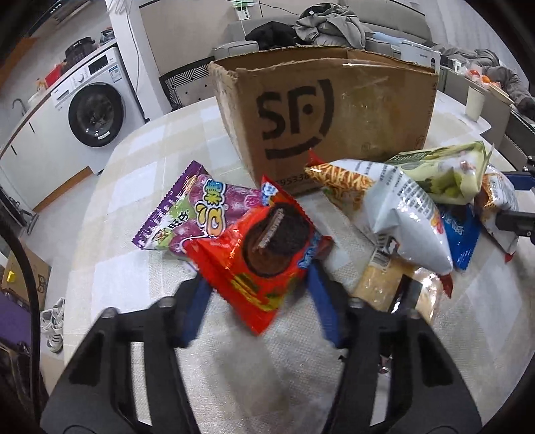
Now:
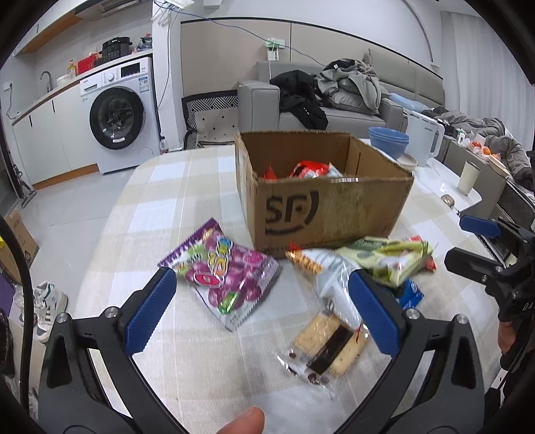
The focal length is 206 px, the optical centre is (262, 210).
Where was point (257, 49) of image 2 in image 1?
[225, 12]
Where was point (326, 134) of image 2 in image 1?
[317, 48]
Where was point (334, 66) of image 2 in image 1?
[310, 12]
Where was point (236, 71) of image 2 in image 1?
[208, 40]
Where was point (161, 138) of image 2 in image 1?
[145, 120]
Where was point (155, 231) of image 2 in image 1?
[136, 202]
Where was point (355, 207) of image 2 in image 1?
[382, 106]
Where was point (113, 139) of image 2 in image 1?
[98, 136]
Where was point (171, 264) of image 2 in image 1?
[150, 235]
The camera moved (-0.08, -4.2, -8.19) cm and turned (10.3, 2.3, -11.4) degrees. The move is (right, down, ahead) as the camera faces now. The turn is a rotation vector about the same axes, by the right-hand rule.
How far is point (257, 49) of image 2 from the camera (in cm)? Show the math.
Match in image 1: (225, 12)
Lens distortion: too large to triangulate
Depth by eye: about 179.2 cm
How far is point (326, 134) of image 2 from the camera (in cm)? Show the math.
Match in image 1: (317, 48)
Lens distortion: too large to triangulate
Depth by eye: about 38.4 cm
